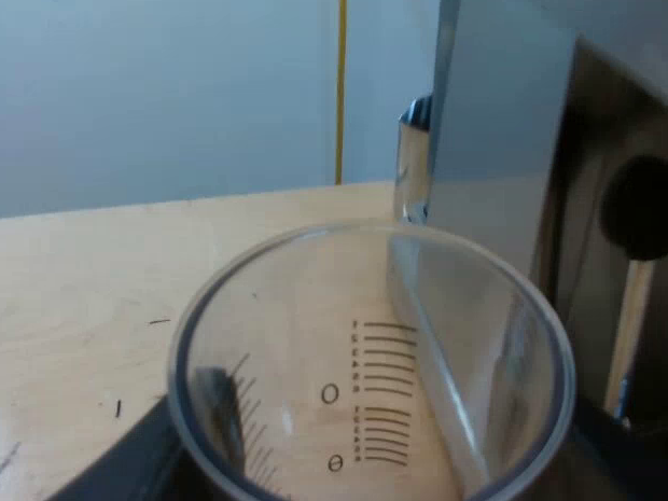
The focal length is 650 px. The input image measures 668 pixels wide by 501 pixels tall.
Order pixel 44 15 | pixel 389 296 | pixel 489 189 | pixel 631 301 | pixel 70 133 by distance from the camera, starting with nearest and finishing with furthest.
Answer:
pixel 389 296, pixel 631 301, pixel 489 189, pixel 44 15, pixel 70 133

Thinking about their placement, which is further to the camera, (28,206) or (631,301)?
(28,206)

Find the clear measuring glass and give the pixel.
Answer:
(366, 349)

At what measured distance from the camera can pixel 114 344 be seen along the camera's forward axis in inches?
15.43

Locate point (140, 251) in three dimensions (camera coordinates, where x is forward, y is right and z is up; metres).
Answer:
(0.465, -0.136, -0.001)

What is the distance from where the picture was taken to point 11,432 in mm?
342

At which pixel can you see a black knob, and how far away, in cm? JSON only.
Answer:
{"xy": [641, 204], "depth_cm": 18.3}

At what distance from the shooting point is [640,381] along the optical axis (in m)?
0.26

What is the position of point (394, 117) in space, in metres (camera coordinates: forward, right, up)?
(1.028, 0.095, 0.207)

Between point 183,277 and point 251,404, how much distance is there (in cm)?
34.1

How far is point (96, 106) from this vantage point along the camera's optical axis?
0.92m

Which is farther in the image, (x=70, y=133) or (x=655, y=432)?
(x=70, y=133)

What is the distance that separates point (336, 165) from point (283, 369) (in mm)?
949

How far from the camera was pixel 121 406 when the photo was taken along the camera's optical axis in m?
0.35

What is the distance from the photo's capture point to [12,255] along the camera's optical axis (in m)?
0.46

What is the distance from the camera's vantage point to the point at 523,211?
8.87 inches

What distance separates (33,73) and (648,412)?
2.802ft

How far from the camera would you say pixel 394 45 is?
3.128 feet
